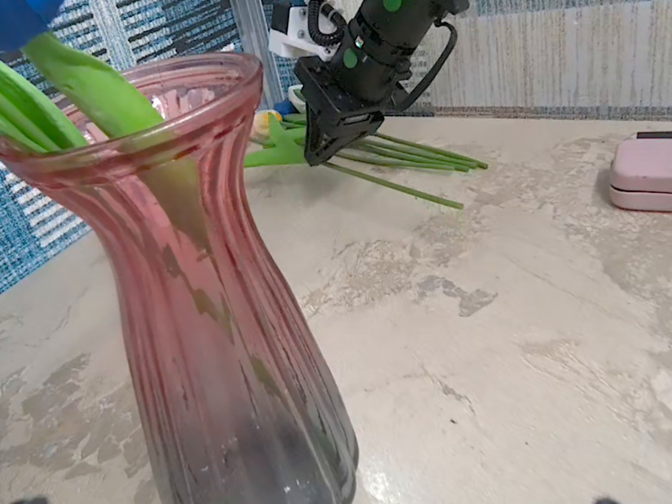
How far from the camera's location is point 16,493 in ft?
1.141

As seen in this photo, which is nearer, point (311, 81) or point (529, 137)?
point (311, 81)

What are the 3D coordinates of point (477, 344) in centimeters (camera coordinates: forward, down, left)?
(37.1, 5.6, -9.2)

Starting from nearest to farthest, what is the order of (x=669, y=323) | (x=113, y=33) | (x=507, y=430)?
(x=507, y=430)
(x=669, y=323)
(x=113, y=33)

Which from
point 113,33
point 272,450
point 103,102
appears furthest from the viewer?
point 113,33

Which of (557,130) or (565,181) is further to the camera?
(557,130)

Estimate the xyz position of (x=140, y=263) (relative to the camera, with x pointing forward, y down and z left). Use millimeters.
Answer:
(198, 3, 72)

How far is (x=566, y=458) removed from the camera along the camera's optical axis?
29.5 centimetres

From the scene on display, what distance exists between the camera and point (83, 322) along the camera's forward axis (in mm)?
486

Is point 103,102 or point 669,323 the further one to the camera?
point 669,323

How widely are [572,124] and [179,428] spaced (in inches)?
21.10

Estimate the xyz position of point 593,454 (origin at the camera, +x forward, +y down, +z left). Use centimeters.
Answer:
(29.5, 9.7, -13.1)

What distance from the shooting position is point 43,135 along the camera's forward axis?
0.168 metres

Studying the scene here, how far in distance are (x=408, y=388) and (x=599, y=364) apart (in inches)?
4.51

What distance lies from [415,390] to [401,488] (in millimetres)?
65

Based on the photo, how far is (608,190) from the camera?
487 mm

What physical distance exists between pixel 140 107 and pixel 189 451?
0.142m

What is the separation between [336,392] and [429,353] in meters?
0.112

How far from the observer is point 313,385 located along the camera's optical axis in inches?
10.14

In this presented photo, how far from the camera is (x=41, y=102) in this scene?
164 mm

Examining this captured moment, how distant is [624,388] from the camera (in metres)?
0.323

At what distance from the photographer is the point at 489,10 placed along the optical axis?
66.1cm

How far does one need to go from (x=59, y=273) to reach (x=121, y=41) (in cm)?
29.7
